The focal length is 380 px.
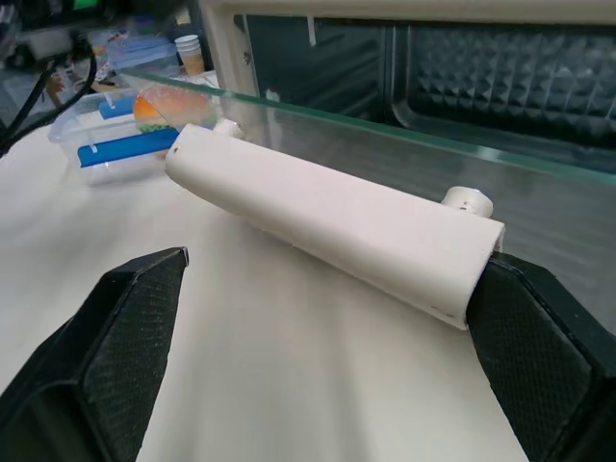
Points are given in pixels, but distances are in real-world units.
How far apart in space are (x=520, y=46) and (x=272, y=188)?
0.272 m

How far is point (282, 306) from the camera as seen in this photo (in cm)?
24.7

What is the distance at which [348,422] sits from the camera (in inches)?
7.39

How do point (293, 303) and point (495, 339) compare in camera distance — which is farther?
point (293, 303)

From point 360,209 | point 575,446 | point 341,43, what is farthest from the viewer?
point 341,43

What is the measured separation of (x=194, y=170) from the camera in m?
0.161

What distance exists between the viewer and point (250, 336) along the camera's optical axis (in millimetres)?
232

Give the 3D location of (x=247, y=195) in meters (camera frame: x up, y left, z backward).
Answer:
(0.013, 0.020, -0.141)

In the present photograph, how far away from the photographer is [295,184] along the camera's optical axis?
13.2 cm

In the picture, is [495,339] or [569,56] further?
[569,56]

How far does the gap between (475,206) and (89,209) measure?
14.97 inches

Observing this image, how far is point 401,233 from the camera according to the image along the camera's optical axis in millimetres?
101

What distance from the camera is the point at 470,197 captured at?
0.356 feet

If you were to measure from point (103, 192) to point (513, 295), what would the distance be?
42.0 cm

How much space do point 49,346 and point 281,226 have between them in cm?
8.2

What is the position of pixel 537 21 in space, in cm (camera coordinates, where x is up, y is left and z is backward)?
(7.4, -8.3, -13.3)

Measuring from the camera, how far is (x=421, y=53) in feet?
1.109

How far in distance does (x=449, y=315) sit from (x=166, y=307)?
0.068 m

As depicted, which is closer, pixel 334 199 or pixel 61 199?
pixel 334 199

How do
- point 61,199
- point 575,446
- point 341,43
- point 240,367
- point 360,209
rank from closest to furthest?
point 575,446
point 360,209
point 240,367
point 341,43
point 61,199

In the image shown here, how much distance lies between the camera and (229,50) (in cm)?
22.1

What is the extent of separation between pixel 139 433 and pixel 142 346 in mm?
16

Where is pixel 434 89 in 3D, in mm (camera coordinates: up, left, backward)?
(131, -122, -349)
